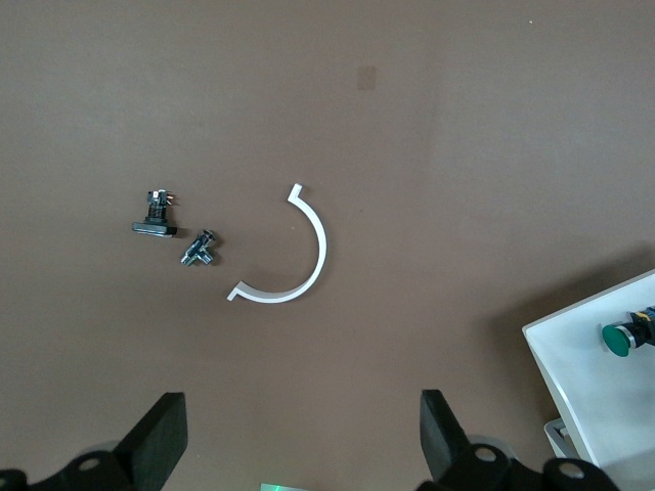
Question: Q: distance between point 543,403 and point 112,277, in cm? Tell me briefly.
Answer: Estimated: 67.8cm.

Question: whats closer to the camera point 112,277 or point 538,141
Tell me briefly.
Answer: point 538,141

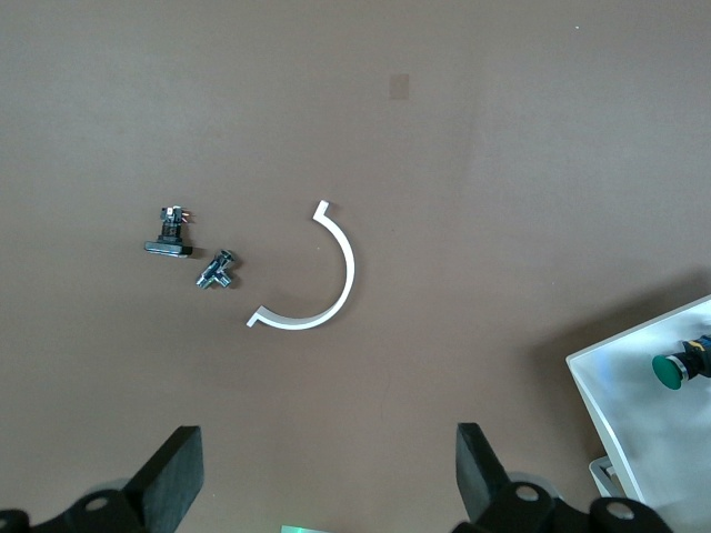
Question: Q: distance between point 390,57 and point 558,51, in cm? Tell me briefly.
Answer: Estimated: 19.7cm.

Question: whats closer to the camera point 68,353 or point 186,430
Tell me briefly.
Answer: point 186,430

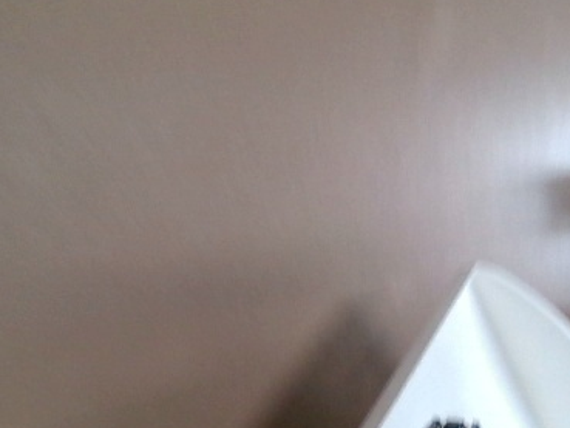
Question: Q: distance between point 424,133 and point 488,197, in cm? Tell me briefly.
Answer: Estimated: 10.9cm.

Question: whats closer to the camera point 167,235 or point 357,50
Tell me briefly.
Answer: point 167,235

